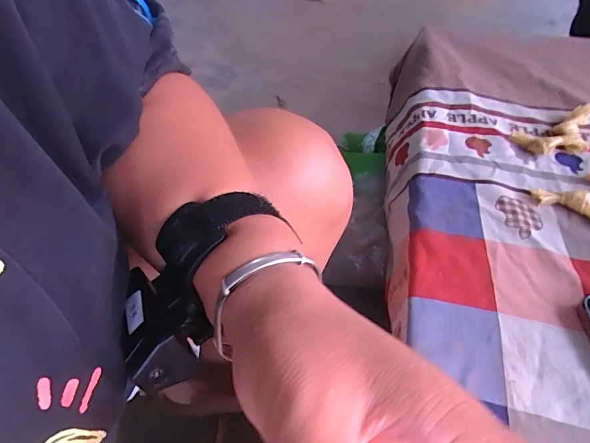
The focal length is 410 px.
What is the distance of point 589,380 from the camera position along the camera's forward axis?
31.5 centimetres

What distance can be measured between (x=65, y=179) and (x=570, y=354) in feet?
1.216

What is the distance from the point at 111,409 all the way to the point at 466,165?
1.390ft

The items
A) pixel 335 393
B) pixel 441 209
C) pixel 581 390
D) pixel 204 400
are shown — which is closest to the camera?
pixel 335 393

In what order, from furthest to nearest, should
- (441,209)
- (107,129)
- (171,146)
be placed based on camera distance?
(441,209), (171,146), (107,129)

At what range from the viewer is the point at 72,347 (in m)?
0.169

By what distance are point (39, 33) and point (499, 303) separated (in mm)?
366

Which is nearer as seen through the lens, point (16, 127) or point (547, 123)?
point (16, 127)

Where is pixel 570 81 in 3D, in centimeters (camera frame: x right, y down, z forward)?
(38.4, -19.6, 58.7)

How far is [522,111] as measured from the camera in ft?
1.804

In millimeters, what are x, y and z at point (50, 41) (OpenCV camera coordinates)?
(-101, -74, 166)

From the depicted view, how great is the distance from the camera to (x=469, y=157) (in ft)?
1.574

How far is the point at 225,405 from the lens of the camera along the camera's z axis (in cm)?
60.2

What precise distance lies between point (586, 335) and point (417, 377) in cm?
28.8

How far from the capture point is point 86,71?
183 millimetres

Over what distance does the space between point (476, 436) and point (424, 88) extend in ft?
1.752

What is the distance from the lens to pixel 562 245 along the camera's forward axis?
401mm

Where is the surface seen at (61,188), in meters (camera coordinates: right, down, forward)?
(-0.102, -0.014, 0.176)

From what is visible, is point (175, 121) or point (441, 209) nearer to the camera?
point (175, 121)

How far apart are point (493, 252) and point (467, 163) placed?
119 millimetres

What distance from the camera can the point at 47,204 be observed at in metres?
0.172

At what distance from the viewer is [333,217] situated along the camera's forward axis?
1.116 feet

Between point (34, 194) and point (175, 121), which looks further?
point (175, 121)
